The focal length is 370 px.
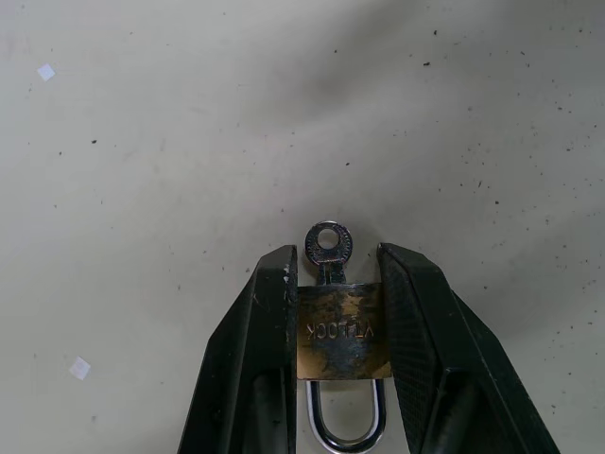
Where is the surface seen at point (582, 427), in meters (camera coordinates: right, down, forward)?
(0.069, 0.049, 0.091)

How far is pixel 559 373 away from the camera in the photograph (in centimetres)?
9.3

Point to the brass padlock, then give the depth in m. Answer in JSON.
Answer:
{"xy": [342, 331], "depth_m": 0.092}

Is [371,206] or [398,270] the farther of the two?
[371,206]

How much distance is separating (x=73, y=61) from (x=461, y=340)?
0.430 ft

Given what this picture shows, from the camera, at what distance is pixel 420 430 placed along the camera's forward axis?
6.8 centimetres

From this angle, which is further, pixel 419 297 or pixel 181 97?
pixel 181 97

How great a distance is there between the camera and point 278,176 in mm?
106

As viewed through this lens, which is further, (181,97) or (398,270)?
(181,97)

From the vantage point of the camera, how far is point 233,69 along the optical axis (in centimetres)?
10.9

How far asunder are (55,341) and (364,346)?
0.084m

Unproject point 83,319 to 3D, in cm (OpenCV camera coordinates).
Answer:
(-6.1, 2.5, 10.2)

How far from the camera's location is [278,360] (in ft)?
0.202

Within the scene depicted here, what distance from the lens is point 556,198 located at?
9.9cm

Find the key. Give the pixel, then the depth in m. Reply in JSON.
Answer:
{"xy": [328, 248], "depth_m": 0.094}

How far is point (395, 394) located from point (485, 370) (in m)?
0.035

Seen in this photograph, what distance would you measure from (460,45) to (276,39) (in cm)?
5.3

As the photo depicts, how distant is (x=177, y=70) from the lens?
11.0 cm

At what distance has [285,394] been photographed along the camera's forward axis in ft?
0.209
